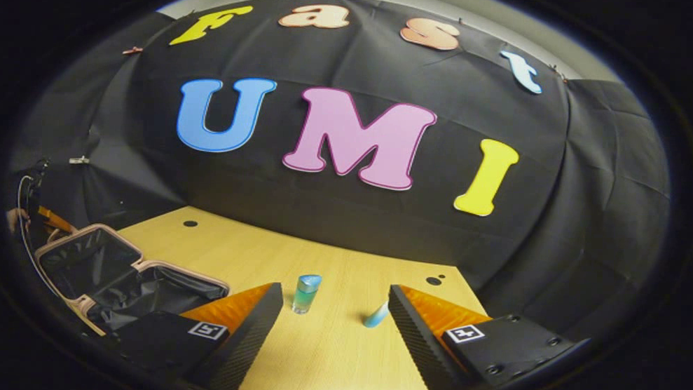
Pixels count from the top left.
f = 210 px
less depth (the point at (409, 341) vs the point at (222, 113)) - the point at (409, 341)
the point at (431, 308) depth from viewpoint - 10 centimetres
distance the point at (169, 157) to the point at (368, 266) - 80 centimetres
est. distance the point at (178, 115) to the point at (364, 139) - 59 centimetres
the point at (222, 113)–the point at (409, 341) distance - 72 centimetres
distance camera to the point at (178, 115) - 44 centimetres
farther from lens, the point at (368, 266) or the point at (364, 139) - the point at (368, 266)
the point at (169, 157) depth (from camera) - 50 centimetres
